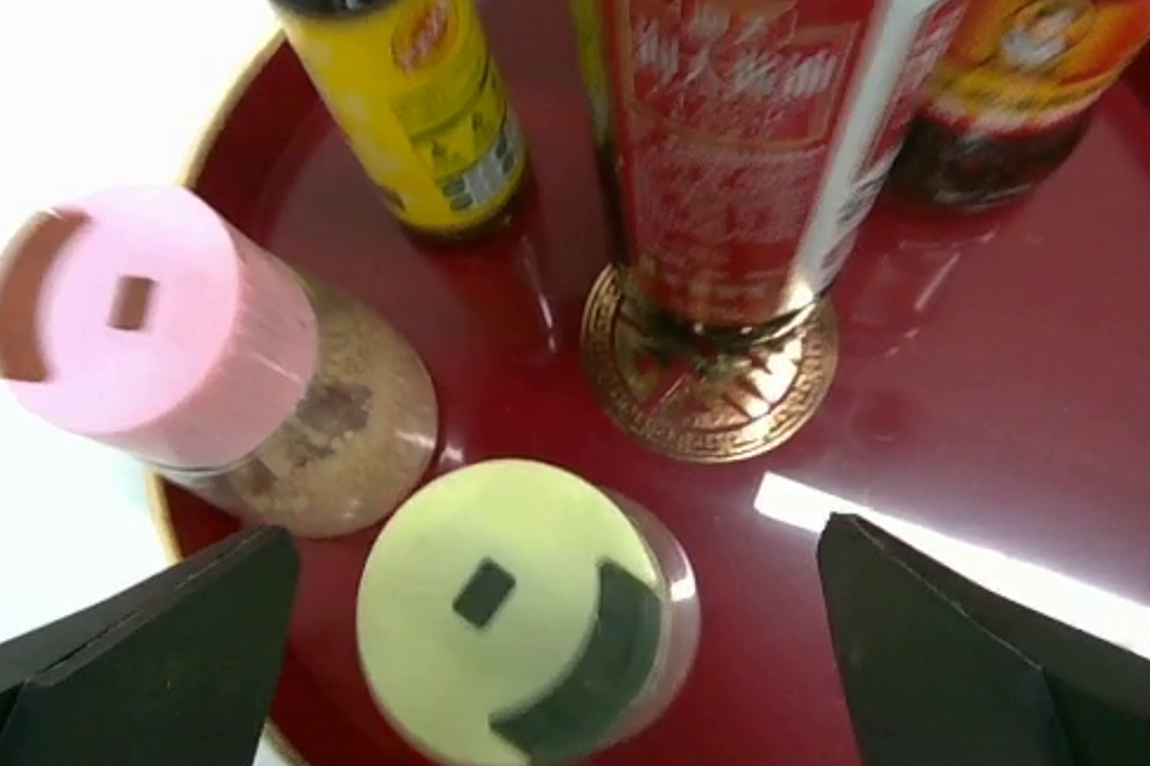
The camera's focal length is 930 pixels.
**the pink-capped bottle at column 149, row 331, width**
Probably around 4.5 centimeters.

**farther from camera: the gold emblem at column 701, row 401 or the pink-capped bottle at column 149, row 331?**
The gold emblem is the more distant one.

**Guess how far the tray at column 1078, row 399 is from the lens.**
Approximately 24.5 centimeters.

